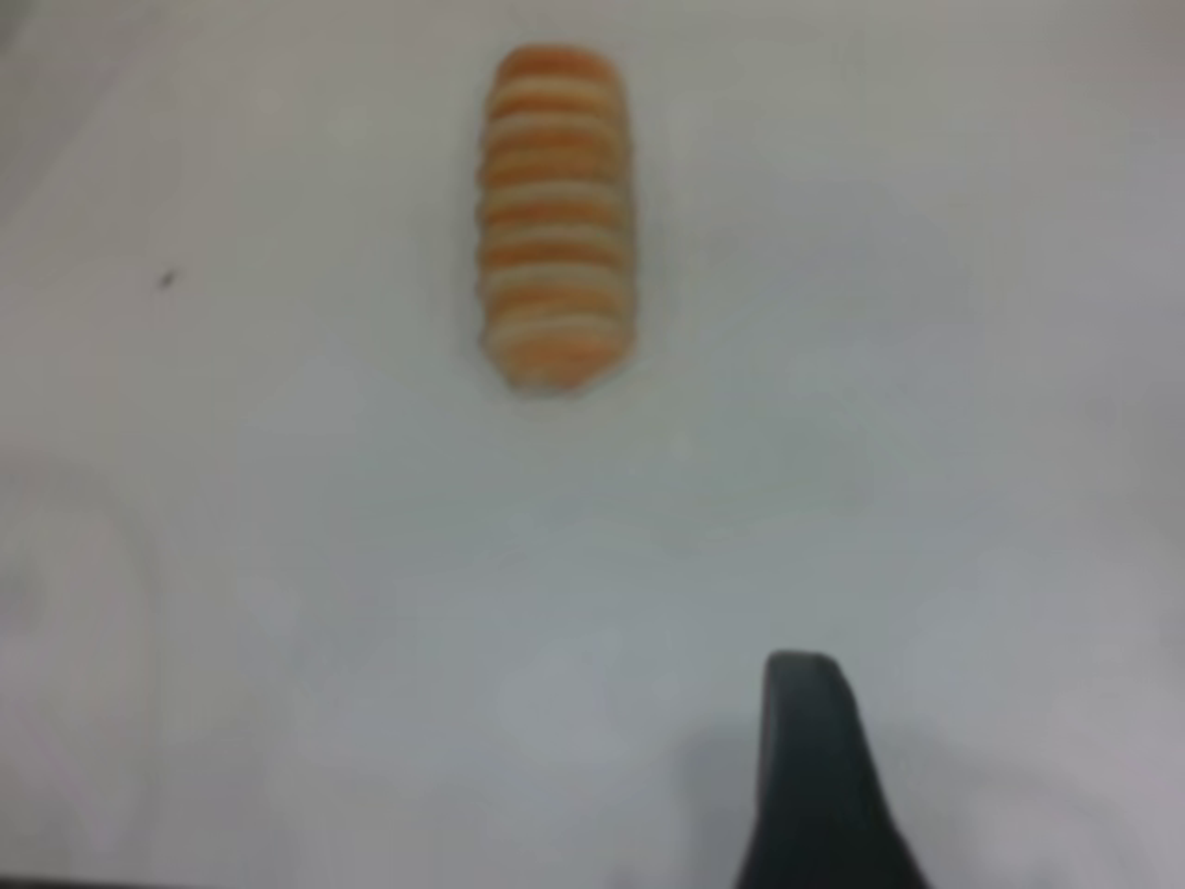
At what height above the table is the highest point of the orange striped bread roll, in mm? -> about 41mm
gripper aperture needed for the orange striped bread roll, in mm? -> about 61mm
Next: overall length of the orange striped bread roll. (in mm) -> about 142mm
